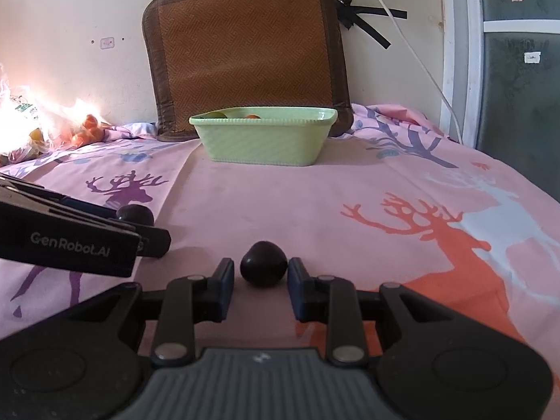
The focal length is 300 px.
> is the dark round fruit at (265, 263) thinner than 50 mm across
Options: Yes | No
Yes
> Does the dark round fruit at (265, 263) or the pink sheet at (394, 202) sit farther from the camera?
Options: the pink sheet | the dark round fruit
the pink sheet
